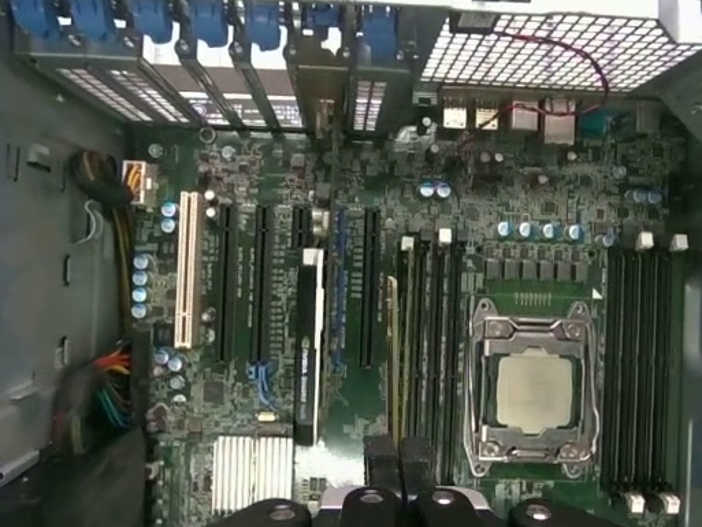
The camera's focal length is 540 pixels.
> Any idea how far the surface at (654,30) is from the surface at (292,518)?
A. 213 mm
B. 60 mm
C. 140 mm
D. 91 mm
A.
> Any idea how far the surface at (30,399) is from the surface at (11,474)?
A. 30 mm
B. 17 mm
A.
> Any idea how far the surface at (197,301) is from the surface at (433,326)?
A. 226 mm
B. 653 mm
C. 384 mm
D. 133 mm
D.
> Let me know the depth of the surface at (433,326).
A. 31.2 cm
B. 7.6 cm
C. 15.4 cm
A.
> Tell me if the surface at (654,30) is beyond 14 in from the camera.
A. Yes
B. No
B.
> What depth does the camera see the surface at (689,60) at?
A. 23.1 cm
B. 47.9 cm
A.
